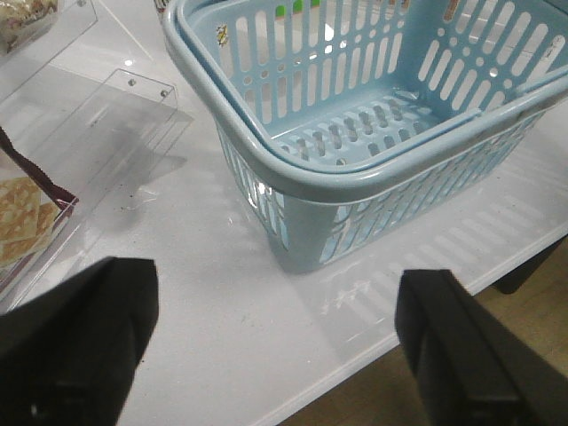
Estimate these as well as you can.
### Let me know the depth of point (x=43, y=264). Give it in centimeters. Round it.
40

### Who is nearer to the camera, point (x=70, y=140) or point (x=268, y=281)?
point (x=268, y=281)

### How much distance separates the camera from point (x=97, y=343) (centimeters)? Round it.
8

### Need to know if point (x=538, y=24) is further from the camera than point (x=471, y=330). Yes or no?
yes

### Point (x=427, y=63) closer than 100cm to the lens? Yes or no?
yes

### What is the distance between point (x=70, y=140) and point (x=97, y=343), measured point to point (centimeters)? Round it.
47

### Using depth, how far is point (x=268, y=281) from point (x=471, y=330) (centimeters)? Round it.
32

